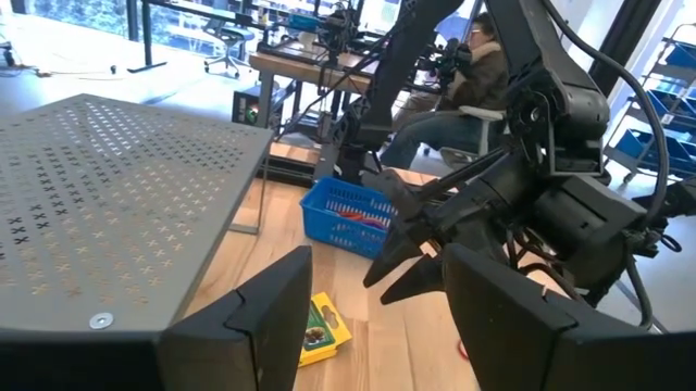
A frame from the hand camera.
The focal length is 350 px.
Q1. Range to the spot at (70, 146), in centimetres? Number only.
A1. 30.3

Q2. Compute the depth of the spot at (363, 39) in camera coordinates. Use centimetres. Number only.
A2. 193.9

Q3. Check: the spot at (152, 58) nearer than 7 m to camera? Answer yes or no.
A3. yes

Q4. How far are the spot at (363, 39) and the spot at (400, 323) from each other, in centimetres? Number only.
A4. 183.8

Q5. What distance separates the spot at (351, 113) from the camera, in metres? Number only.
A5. 0.600

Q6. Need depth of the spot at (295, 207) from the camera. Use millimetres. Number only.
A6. 589

